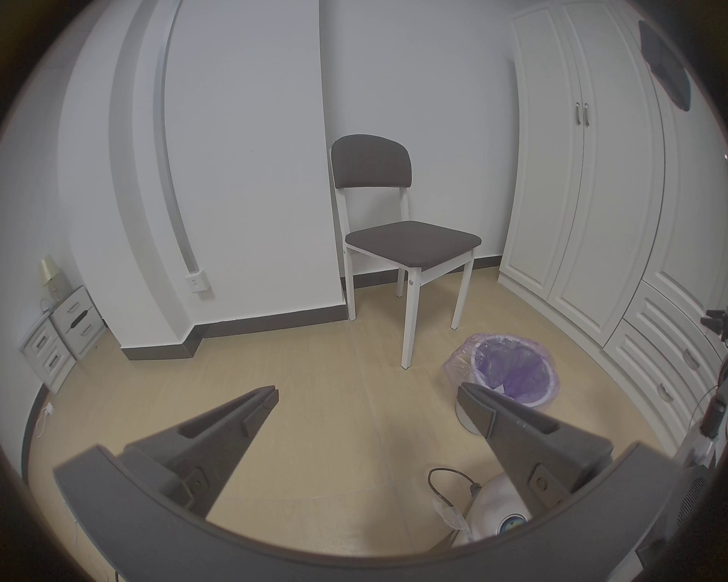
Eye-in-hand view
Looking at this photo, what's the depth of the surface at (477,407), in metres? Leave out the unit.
0.066
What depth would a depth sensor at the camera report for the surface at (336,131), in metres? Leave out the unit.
0.768
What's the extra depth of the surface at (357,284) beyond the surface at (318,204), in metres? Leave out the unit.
0.517
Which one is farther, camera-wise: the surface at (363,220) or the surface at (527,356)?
surface at (363,220)
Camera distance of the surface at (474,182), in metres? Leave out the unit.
1.025
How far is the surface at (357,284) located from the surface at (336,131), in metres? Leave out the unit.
0.848
